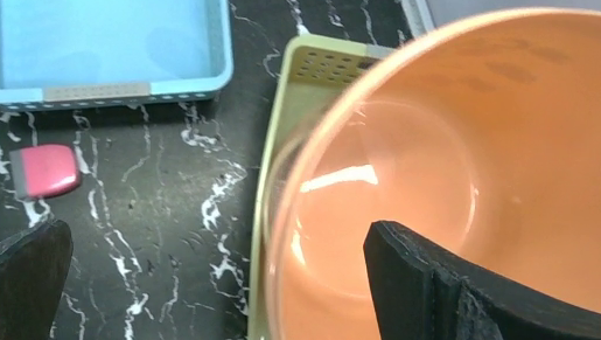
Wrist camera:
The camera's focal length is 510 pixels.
the surface at <543, 132> z-depth: 31.1 centimetres
3D distance between the surface at <488, 28> and the surface at <102, 102>: 31.0 centimetres
camera depth of the surface at <488, 28>: 22.1 centimetres
the surface at <84, 125> depth (from camera): 44.3 centimetres
distance from camera to the surface at <102, 102>: 41.0 centimetres
the surface at <207, 88> ↔ the surface at <258, 81> distance: 10.3 centimetres
